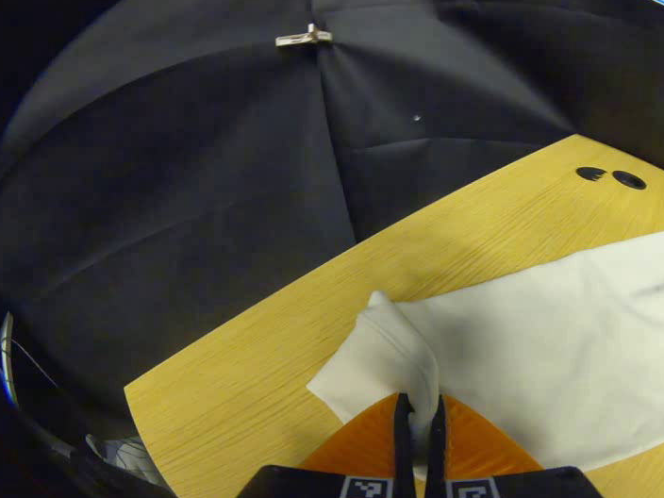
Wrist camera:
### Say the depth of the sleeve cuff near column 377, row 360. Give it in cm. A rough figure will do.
15

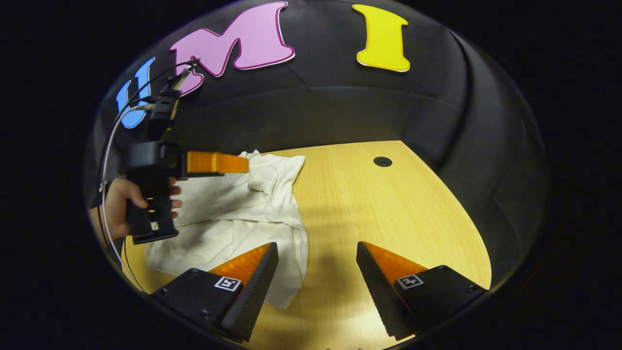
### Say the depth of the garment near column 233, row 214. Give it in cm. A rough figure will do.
34

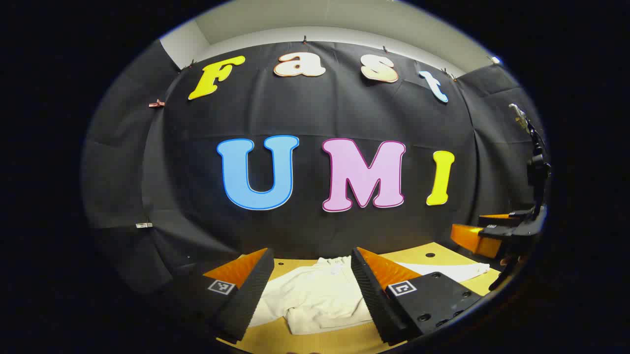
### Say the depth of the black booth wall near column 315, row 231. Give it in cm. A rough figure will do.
64

